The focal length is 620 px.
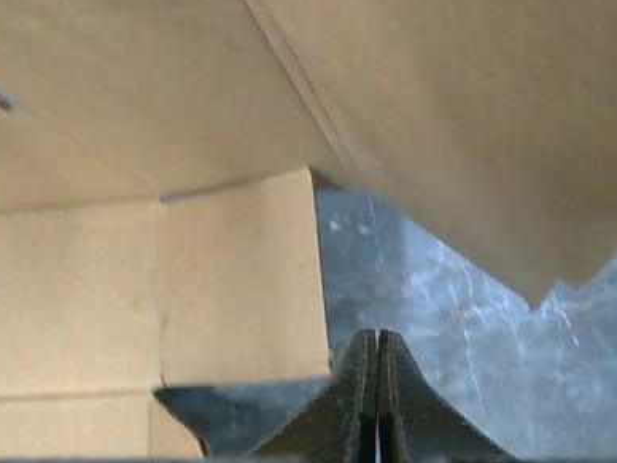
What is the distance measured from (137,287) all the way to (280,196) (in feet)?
0.20

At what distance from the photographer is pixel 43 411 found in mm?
217

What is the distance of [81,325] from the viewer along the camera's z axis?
22.4 cm

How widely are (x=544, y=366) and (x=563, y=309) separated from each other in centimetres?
2.1

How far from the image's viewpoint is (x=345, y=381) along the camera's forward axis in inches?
4.36

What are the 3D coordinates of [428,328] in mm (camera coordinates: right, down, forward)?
(42, 34, 210)

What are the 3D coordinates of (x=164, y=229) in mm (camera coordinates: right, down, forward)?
(-51, 0, 230)

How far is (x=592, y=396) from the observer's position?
0.646ft

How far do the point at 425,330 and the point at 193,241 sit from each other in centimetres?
8.6

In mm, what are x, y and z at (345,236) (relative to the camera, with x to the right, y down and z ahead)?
(14, 2, 223)

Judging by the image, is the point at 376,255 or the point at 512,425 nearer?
the point at 512,425

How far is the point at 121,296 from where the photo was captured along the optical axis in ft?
0.74

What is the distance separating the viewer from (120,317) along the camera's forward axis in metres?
0.22

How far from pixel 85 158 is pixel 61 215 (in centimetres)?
4.4

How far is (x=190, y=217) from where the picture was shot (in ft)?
0.74

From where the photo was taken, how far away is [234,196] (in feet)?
0.72

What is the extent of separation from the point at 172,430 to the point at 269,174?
0.295 ft

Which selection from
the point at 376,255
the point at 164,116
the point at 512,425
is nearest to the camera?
the point at 164,116

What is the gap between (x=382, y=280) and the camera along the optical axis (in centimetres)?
21.7

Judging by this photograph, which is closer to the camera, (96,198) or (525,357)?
(525,357)

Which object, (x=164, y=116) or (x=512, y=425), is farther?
(x=512, y=425)

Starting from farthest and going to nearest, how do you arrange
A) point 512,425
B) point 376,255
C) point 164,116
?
1. point 376,255
2. point 512,425
3. point 164,116
